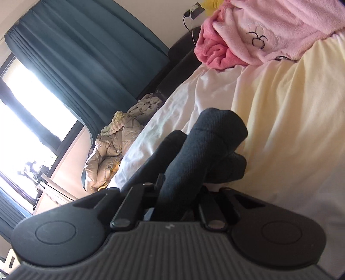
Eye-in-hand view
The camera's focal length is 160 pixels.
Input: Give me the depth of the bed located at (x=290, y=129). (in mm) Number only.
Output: 153
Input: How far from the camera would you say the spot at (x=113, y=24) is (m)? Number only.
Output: 1.306
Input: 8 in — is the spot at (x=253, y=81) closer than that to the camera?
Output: No
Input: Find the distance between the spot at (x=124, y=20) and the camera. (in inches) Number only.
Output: 53.3
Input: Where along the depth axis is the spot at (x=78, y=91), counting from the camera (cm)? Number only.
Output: 123.8
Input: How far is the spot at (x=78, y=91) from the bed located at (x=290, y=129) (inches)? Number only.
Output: 59.2
